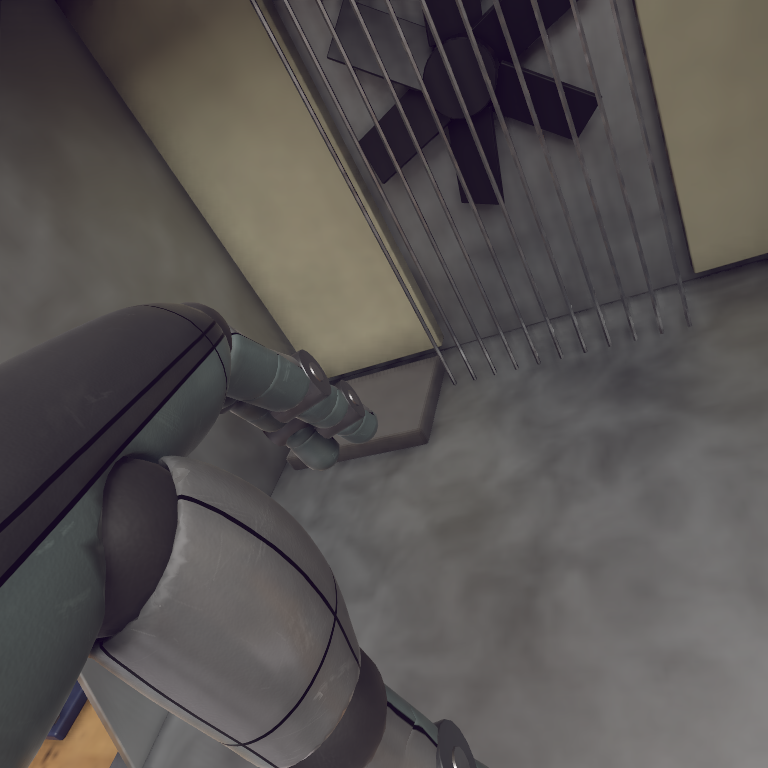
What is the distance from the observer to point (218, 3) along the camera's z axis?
0.459 metres

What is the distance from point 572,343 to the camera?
1.808 ft

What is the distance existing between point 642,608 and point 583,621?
34 millimetres

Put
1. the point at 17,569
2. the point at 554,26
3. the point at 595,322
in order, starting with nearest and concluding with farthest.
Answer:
the point at 17,569 → the point at 554,26 → the point at 595,322

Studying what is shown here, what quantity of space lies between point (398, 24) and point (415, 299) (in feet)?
0.844

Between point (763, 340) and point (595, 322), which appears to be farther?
point (595, 322)

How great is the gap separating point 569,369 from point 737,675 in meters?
0.288

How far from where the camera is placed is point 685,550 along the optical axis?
34.3 cm

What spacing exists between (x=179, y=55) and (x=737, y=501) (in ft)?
1.802

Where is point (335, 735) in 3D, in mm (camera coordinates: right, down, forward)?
(-9, 62, 101)

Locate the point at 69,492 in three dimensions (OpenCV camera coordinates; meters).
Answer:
(-0.040, 0.014, 0.073)

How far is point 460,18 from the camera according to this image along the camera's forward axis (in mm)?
421

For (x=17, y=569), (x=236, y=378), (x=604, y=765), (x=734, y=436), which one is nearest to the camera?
(x=17, y=569)

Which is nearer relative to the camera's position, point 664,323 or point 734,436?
point 734,436

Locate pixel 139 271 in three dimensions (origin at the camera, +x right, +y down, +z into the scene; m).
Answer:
(-0.218, -0.100, 0.508)

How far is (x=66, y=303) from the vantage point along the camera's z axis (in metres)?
0.438

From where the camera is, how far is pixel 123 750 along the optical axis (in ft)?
1.303

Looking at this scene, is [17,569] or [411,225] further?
[411,225]

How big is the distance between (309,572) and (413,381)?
1.647 feet

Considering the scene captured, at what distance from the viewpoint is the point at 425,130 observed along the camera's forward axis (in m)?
0.468

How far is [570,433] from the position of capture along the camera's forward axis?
46.1 centimetres

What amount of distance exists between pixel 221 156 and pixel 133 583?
1.761 feet

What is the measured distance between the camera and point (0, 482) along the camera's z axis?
66 millimetres
